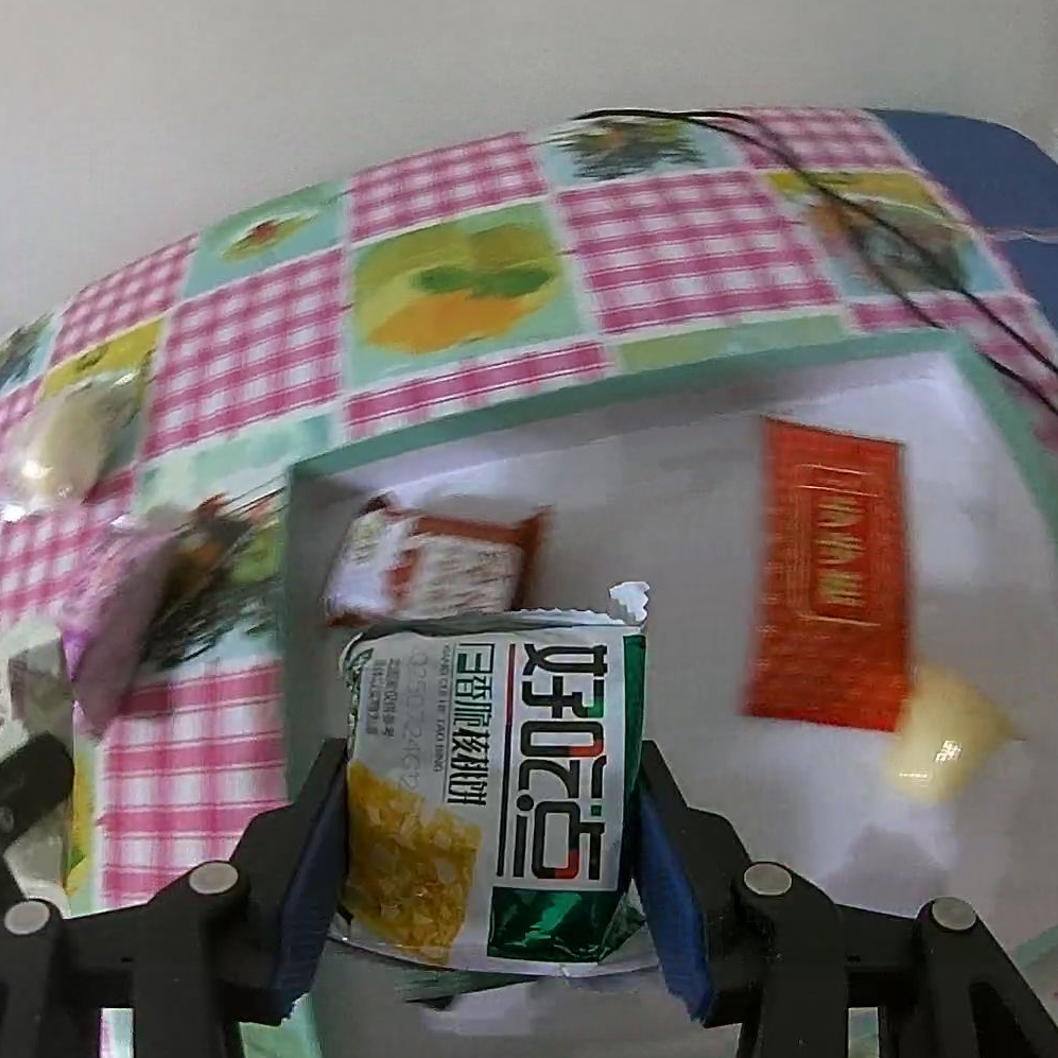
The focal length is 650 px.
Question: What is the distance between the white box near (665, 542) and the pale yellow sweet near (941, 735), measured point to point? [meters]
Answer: It's about 0.120 meters.

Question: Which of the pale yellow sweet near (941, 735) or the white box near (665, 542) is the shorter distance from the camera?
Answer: The pale yellow sweet is nearer the lens.

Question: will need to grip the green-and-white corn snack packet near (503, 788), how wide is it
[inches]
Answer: I'd put it at 1.9 inches.

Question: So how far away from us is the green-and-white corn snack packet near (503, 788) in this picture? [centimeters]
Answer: 10.2 centimeters from the camera.

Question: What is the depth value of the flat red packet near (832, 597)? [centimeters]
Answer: The depth is 19.8 centimeters.

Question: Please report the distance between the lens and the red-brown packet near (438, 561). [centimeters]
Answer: Roughly 22.1 centimeters.

